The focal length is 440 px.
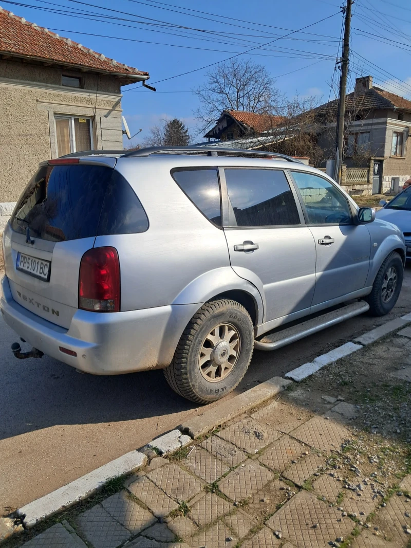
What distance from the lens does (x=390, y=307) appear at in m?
5.55

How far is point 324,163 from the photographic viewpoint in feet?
78.2

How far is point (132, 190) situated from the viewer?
2.89 metres

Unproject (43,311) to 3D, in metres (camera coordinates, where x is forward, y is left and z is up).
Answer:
(3.10, 1.14, -0.26)

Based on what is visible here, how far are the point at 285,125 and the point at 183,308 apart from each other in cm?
2254

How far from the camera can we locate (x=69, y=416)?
3322mm

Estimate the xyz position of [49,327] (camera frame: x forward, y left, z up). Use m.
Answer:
(3.01, 1.07, -0.37)

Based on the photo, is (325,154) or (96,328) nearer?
(96,328)

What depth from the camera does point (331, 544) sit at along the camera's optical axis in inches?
81.0

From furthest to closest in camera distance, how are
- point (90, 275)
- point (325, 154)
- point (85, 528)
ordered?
point (325, 154)
point (90, 275)
point (85, 528)

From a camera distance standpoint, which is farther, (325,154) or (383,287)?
(325,154)

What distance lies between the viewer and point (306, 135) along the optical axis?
23891 millimetres

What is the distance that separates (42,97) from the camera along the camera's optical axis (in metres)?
11.9

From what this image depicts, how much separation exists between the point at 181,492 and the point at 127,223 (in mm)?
1608

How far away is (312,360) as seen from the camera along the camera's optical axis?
4270 millimetres

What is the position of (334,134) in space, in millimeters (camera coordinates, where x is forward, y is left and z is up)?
(27109, -7964, 8597)

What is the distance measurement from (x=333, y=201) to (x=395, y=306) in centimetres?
219

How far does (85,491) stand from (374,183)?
2629 centimetres

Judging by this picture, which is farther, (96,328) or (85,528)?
(96,328)

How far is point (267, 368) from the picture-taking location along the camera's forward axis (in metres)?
4.17

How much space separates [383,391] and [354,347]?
2.83 ft

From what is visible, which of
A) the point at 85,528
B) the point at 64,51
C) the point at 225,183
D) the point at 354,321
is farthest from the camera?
the point at 64,51

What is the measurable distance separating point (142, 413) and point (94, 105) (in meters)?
11.7
